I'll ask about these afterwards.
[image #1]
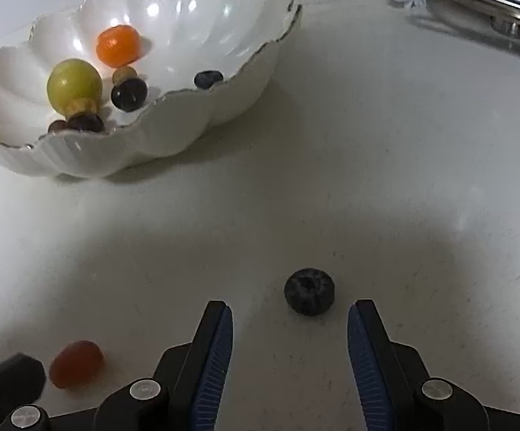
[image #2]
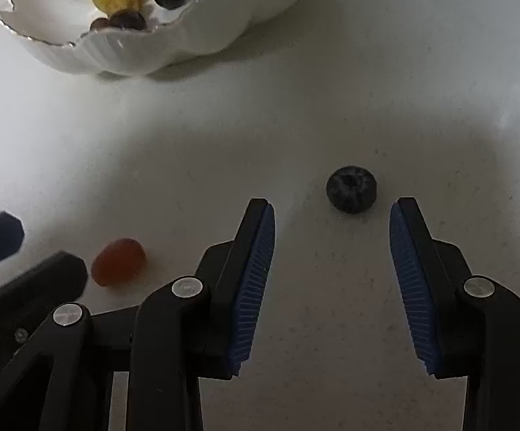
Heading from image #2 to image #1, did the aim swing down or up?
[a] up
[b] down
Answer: [a]
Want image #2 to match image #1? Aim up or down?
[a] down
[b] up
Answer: [b]
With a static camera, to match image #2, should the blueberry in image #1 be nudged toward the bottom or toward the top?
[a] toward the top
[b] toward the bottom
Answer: [a]
